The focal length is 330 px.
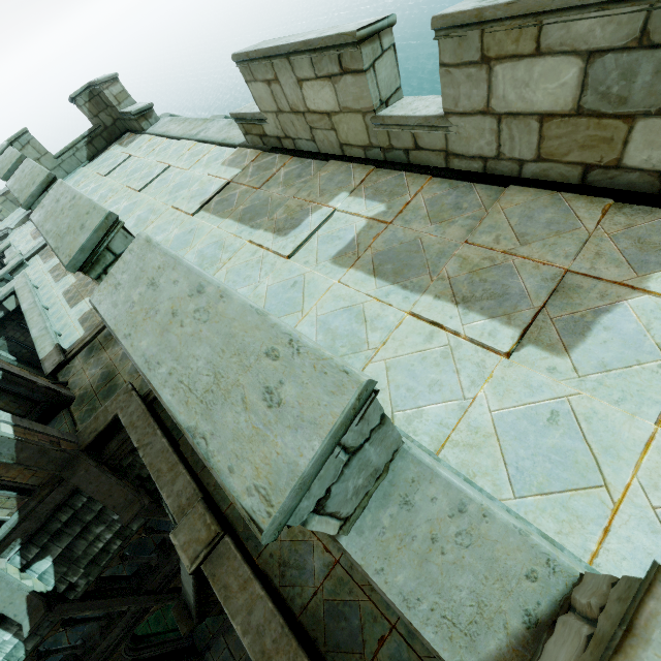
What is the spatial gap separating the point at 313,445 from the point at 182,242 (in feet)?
16.0

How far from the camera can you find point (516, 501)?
6.26ft

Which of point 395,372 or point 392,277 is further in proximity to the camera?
point 392,277

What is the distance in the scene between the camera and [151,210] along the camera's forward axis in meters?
6.22

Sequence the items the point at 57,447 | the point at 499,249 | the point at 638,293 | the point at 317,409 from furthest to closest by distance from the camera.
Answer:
the point at 57,447, the point at 499,249, the point at 638,293, the point at 317,409

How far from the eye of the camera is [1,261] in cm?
2380

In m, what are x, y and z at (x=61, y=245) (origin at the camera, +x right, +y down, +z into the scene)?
(-2.57, -0.81, 3.16)

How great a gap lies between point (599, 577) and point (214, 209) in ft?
19.2

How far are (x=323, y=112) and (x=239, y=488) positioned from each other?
184 inches

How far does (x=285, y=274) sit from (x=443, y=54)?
97.8 inches

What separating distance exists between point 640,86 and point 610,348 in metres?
1.78

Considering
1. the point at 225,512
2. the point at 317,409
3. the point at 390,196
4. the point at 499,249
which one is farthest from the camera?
the point at 225,512

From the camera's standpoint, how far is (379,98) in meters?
3.82

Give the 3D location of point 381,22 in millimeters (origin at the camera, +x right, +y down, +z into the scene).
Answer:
(525, -3165, 3393)

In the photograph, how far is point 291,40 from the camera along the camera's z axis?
155 inches

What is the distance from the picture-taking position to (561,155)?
2867 millimetres

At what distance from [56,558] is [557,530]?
12.8 meters

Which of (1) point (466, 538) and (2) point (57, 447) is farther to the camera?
(2) point (57, 447)

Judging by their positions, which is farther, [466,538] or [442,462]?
[442,462]

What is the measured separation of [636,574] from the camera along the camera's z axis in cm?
159

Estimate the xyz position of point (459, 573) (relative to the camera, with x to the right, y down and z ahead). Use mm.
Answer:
(553, 1046, 1422)

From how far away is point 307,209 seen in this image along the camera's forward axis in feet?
14.3

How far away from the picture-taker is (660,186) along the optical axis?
2.57 m
